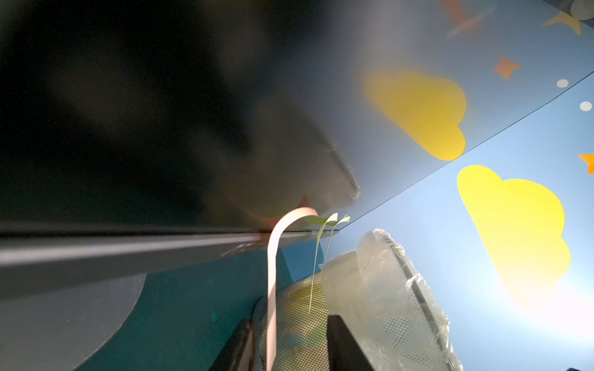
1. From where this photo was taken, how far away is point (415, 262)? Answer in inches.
Point (415, 262) sits about 22.5in away.
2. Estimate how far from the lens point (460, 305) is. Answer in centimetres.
The camera is 53.4cm from point (460, 305).
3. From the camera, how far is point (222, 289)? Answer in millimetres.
Point (222, 289) sits about 326mm away.
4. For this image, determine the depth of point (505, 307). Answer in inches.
Depth: 19.9in.
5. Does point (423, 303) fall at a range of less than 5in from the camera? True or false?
False.
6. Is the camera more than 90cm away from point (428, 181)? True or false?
False.
